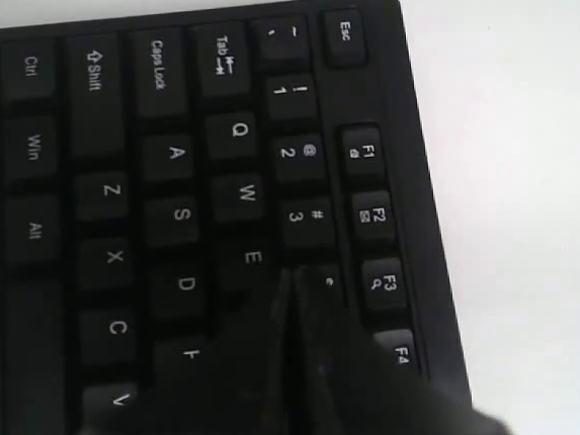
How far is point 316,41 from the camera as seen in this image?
151mm

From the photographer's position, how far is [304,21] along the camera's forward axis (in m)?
0.15

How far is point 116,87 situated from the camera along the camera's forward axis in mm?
145

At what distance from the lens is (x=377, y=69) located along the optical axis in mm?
152

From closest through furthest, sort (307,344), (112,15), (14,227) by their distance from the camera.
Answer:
1. (307,344)
2. (14,227)
3. (112,15)

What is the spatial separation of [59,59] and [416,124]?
109 mm

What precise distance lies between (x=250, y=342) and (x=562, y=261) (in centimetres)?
12.2

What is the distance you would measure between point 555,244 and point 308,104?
0.09 metres

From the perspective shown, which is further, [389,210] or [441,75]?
[441,75]

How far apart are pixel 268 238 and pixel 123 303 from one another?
0.04 metres

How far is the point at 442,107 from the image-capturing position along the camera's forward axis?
166mm

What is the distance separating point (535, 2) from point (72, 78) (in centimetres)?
15.6

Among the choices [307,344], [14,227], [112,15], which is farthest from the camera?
[112,15]

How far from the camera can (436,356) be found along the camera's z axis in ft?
0.46

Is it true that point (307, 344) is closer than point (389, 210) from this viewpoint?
Yes

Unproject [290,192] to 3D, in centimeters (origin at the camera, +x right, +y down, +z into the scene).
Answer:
(0.0, -0.7, 14.4)

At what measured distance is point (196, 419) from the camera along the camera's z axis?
0.06 m

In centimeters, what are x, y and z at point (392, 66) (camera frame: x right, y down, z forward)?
(3.2, -4.7, 15.2)

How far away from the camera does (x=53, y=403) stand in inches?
5.27

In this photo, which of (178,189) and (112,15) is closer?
(178,189)

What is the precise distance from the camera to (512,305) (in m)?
0.16

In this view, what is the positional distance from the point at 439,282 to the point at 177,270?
0.07 meters

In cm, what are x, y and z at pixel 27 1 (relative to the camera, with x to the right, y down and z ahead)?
(-8.9, -7.3, 16.6)
